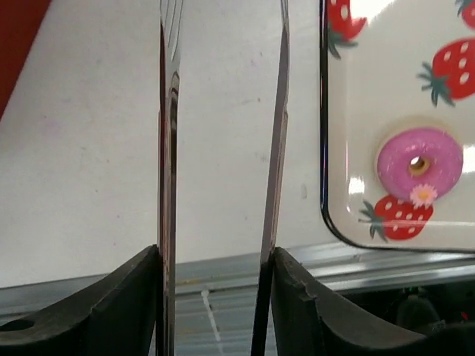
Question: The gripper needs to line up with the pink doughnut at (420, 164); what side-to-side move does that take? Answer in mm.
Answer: Right by 161 mm.

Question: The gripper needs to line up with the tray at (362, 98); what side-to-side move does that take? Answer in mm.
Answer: Right by 120 mm.

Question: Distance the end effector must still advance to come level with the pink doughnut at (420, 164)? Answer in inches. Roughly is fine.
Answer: 6 in.

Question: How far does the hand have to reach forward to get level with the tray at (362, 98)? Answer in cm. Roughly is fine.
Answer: 22 cm.

